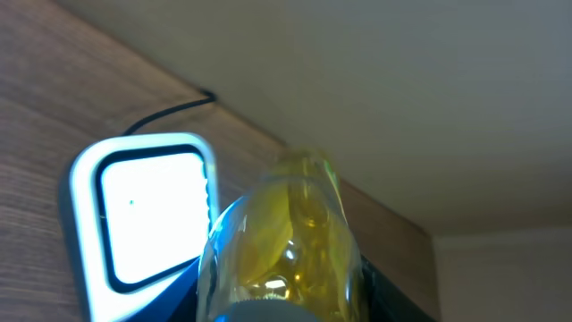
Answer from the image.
Question: Check if the spot at (471, 135) is closer to camera than the spot at (533, 65).
Answer: no

Question: Distance of the spot at (496, 274) from the lens (centimetres)?
Answer: 59.2 centimeters

Question: Depth reading at the spot at (512, 93) (centimetres)?
Answer: 27.9 centimeters

